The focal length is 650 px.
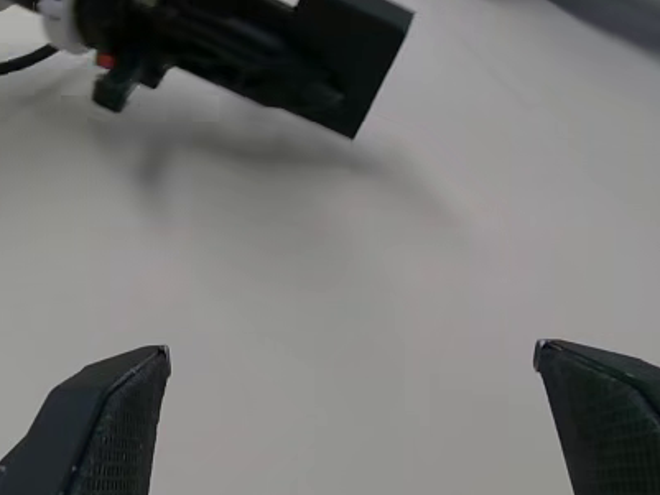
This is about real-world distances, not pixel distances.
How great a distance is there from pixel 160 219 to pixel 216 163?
4.2 centimetres

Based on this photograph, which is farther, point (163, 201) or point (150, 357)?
point (163, 201)

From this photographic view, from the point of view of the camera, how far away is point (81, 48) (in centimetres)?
26.3

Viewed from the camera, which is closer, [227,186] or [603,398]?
[603,398]

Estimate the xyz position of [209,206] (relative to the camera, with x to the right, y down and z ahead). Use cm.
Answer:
(-4.8, -1.6, 26.1)

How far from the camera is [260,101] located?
27.9cm

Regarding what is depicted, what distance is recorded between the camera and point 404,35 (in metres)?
0.26

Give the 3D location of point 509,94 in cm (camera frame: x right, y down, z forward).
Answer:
(10.1, -8.6, 38.3)

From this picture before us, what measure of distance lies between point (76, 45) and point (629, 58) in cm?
35.5

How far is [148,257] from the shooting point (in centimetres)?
23.8

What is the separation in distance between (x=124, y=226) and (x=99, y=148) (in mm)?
49

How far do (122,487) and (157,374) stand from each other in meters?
0.02

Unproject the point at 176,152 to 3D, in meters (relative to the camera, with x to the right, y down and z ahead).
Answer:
(-0.066, -0.041, 0.282)

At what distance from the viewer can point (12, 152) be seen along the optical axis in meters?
0.27

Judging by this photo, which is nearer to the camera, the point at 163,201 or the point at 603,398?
the point at 603,398

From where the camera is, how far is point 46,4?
244mm

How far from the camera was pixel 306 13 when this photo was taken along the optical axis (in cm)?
25.6

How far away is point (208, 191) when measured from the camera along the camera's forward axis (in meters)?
0.27

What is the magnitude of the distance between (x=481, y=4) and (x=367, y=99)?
254 mm

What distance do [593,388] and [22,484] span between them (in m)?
0.07

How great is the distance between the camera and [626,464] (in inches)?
3.08
